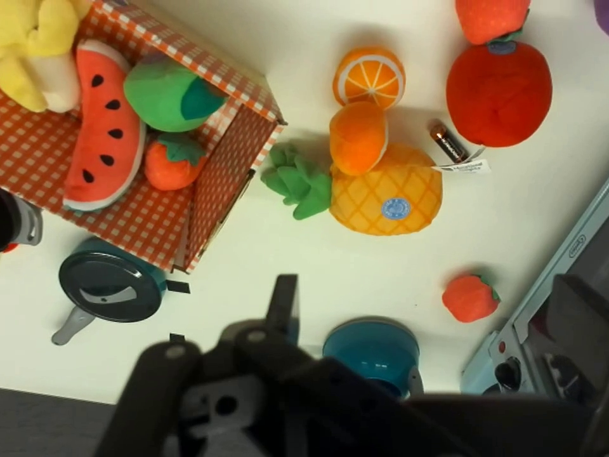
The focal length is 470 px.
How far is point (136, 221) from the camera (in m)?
0.414
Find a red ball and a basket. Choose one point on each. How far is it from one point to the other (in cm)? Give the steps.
Red ball: pixel (500, 80), depth: about 35.6 cm
Basket: pixel (9, 143), depth: about 38.7 cm
Gap in the image plane: about 39.9 cm
Depth gap = 38.7 - 35.6 = 3.1 cm
Straight-line distance = sqrt(gap in the image plane^2 + depth gap^2) = sqrt(39.9^2 + 3.1^2) = 40.0 cm
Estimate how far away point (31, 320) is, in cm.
62.1
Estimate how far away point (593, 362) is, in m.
0.133
